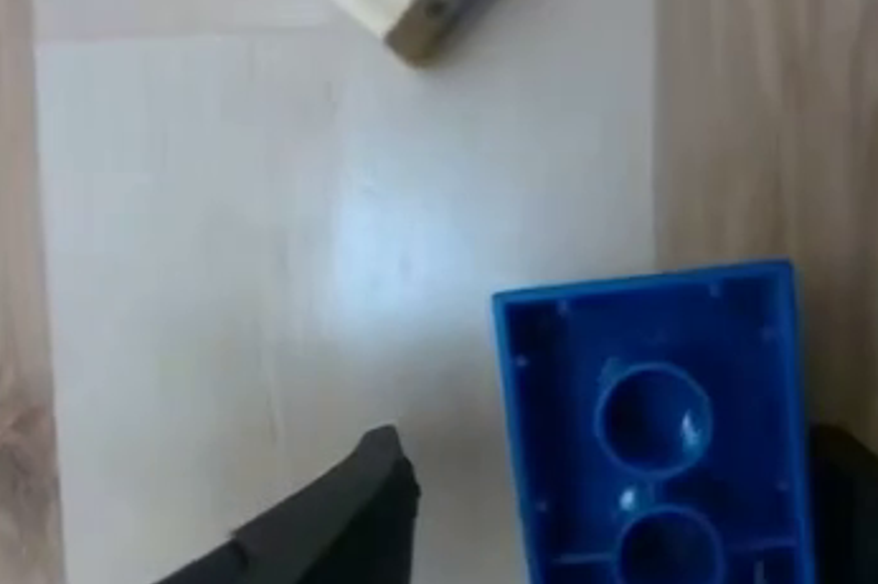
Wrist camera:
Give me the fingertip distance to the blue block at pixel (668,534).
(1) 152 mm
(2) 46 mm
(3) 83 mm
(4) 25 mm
(4)

